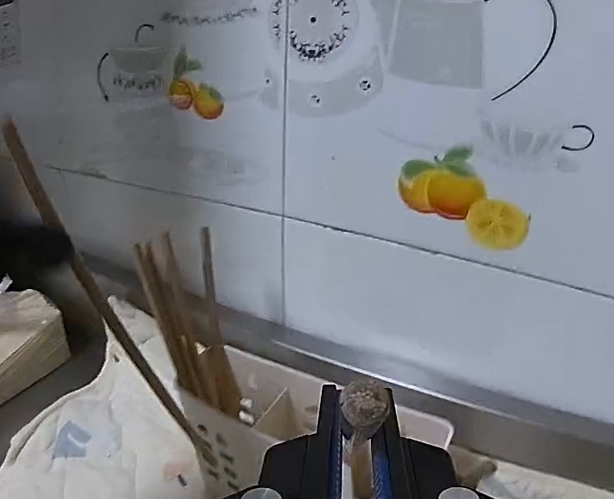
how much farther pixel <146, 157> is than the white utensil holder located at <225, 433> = 0.151 metres
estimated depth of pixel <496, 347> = 0.376 metres
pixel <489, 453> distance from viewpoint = 0.382 metres
